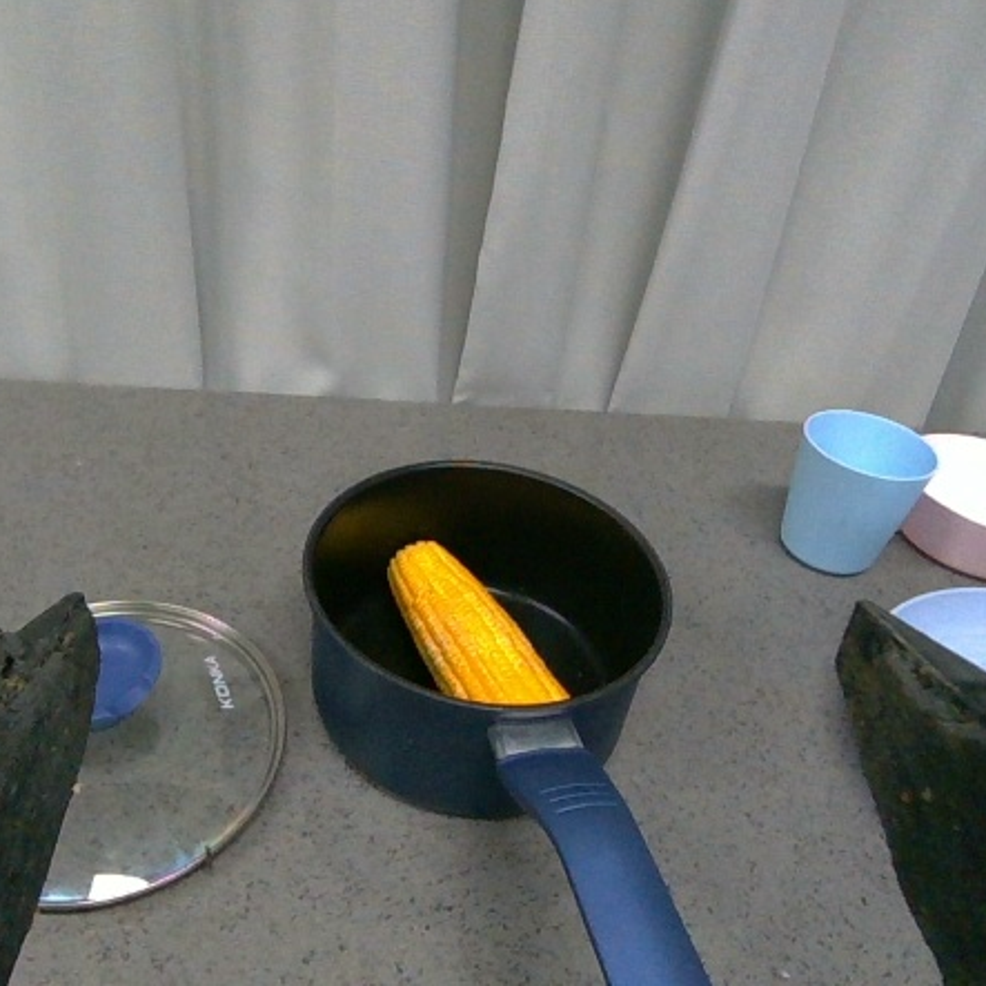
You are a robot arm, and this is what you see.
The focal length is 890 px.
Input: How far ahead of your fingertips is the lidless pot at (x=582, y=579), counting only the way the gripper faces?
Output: 30.2 centimetres.
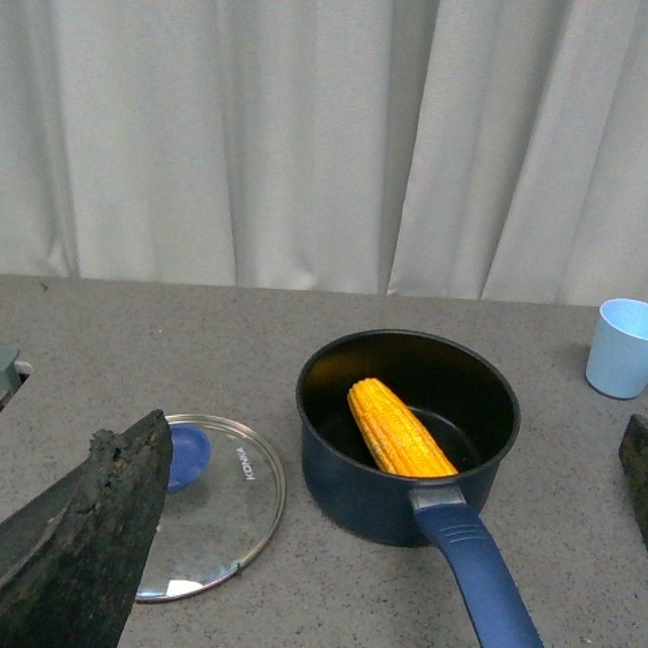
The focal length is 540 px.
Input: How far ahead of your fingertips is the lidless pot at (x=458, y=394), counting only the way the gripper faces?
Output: 30.8 centimetres.
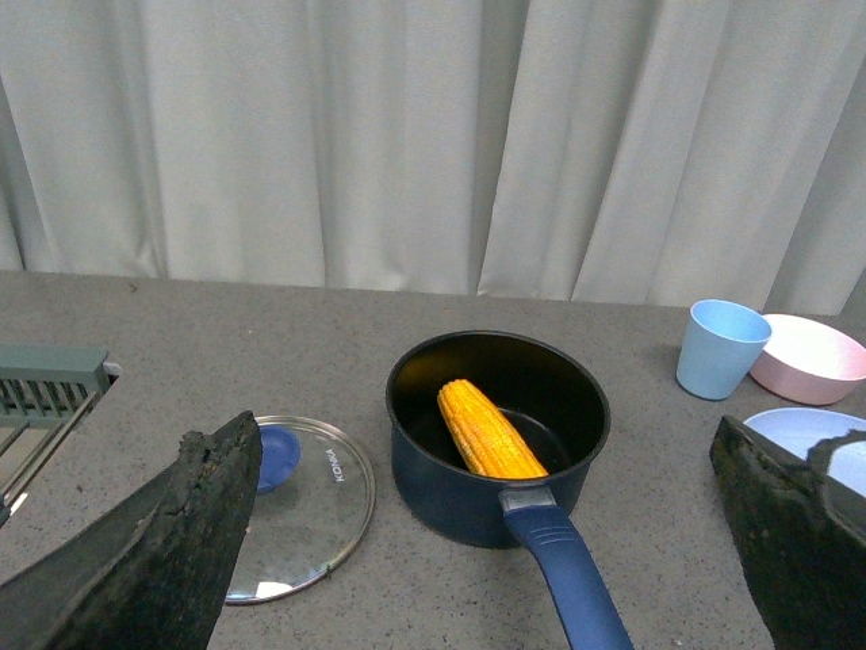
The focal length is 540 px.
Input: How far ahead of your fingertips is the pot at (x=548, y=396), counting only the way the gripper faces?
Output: 30.8 centimetres.
